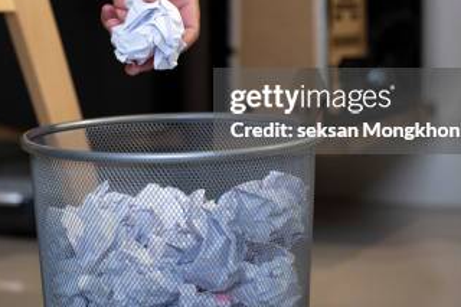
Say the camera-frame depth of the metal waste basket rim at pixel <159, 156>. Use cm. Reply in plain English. The metal waste basket rim at pixel <159, 156> lies at roughly 178.1 cm from the camera.
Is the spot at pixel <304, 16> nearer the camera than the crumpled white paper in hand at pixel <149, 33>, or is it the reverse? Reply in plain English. Of the spot at pixel <304, 16> and the crumpled white paper in hand at pixel <149, 33>, the lower depth value goes to the crumpled white paper in hand at pixel <149, 33>.
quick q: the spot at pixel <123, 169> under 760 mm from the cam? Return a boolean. False
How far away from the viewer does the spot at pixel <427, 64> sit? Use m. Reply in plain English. The spot at pixel <427, 64> has a depth from the camera of 3.222 m.
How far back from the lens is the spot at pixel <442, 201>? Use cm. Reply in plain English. The spot at pixel <442, 201> is at a depth of 321.0 cm.
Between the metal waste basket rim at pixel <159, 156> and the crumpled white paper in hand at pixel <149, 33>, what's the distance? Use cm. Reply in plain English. The direct distance between the metal waste basket rim at pixel <159, 156> and the crumpled white paper in hand at pixel <149, 33> works out to 11.4 cm.
